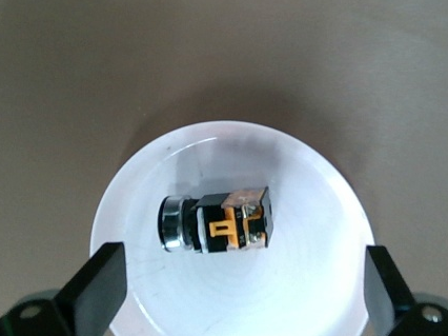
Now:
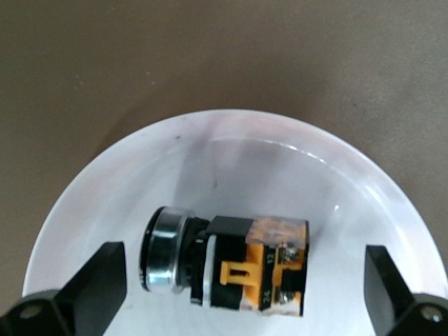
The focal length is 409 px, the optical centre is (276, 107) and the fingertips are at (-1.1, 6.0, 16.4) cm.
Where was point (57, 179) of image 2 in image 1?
[95, 192]
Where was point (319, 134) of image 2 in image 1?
[262, 128]
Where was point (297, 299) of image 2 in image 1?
[262, 237]
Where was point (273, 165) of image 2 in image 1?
[237, 154]
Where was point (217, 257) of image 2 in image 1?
[205, 221]
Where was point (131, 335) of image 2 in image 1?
[169, 286]
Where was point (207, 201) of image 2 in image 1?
[198, 186]
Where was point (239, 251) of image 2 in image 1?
[219, 214]
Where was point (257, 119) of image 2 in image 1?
[219, 126]
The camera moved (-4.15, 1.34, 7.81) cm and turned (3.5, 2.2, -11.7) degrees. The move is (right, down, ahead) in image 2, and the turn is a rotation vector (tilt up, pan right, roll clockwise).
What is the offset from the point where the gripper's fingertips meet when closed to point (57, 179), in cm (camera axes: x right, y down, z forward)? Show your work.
Same point in image 1: (95, 192)
Lens distortion: small
Without the rotation = (95, 192) rotated by (-3.5, -2.2, 11.7) degrees = (57, 179)
Shift in x = 57 - 57 = 0 px, too small to triangulate
Depth by eye: about 20.0 cm
Right of the camera = (x - centre x) * depth / focal length = (57 - 276) * 20.0 / 409 = -10.7 cm
Down from the camera = (y - centre y) * depth / focal length = (179 - 107) * 20.0 / 409 = 3.5 cm
From the fingertips = (right, down, depth) - fingertips = (-10.7, 3.5, 20.0) - (-1.1, 6.0, 16.4) = (-9.6, -2.5, 3.6) cm
Between the fingers? no
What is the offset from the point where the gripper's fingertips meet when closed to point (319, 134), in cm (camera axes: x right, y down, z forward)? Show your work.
Same point in image 1: (262, 128)
Lens distortion: small
Without the rotation = (262, 128) rotated by (-3.5, -2.2, 11.7) degrees = (240, 148)
Shift in x = 240 - 319 = -79 px
Pixels from centre = 240 - 276 = -36 px
Depth = (focal length * move right - pixels from centre * move ahead) / shift = (409 * (-4.15) - (-36) * 7.81) / (-79) = (-1697.35 - (-281.16)) / (-79) = -1416.19 / (-79) = 17.9 cm
Right of the camera = (x - centre x) * depth / focal length = (319 - 276) * 17.9 / 409 = 1.9 cm
Down from the camera = (y - centre y) * depth / focal length = (134 - 107) * 17.9 / 409 = 1.2 cm
From the fingertips = (right, down, depth) - fingertips = (1.9, 1.2, 17.9) - (-1.1, 6.0, 16.4) = (3.0, -4.8, 1.5) cm
Between the fingers? no
